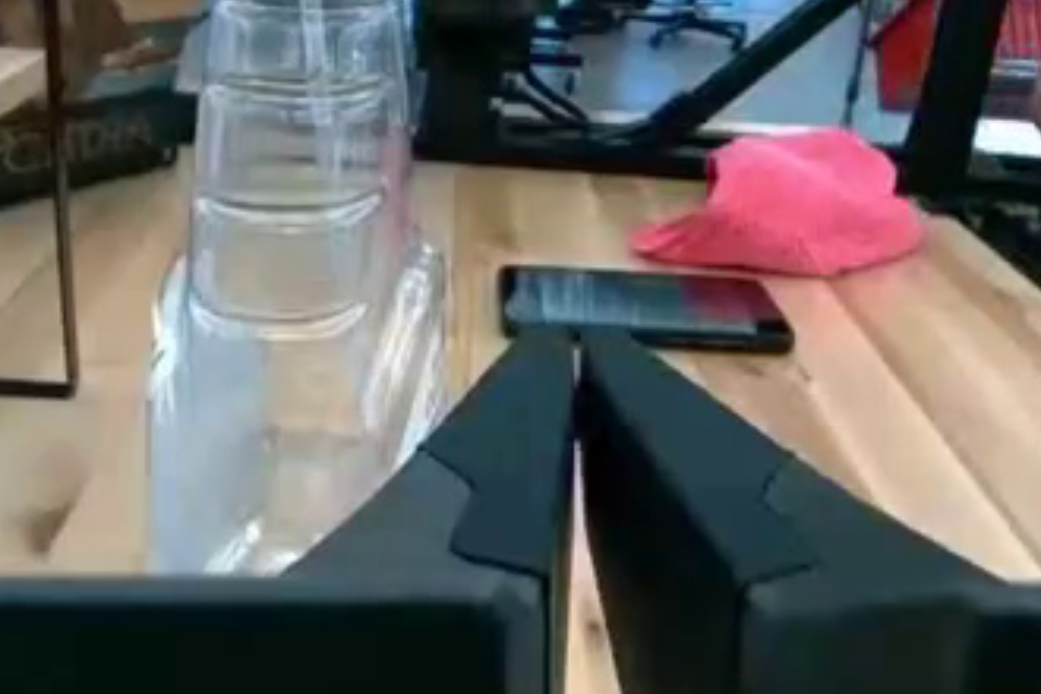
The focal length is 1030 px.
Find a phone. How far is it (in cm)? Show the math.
Location: (714, 313)
Opposite edges: (501, 299), (784, 317)
Span in the image = √((784 - 501)² + (317 - 299)²) = 284 px
Actual span ≈ 15.3 cm
Distance = focal length · actual span / span in the image = 1030 · 15.3 / 284 = 55.5 cm
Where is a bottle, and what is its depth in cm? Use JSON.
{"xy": [294, 42], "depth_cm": 19.0}
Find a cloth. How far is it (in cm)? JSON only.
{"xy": [805, 216], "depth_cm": 62.3}
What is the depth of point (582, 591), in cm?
36.2
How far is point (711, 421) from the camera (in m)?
0.081
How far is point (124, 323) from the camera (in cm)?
51.1
